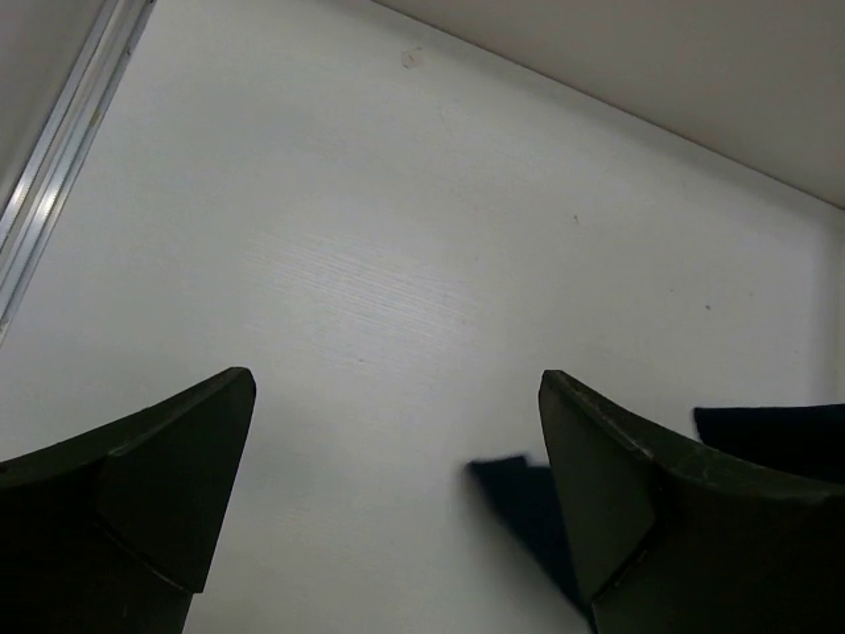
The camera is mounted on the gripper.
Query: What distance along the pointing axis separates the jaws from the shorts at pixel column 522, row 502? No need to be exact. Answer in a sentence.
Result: Looking down the gripper's axis, the fingertips are behind the shorts at pixel column 522, row 502 by 11 cm.
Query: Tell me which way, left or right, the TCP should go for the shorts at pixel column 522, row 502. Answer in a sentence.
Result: To center on the shorts at pixel column 522, row 502, the arm must translate right.
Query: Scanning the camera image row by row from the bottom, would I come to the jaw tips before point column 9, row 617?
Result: No.
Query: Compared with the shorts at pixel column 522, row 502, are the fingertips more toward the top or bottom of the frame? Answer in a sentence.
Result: The fingertips are nearer the top of the frame than the shorts at pixel column 522, row 502.
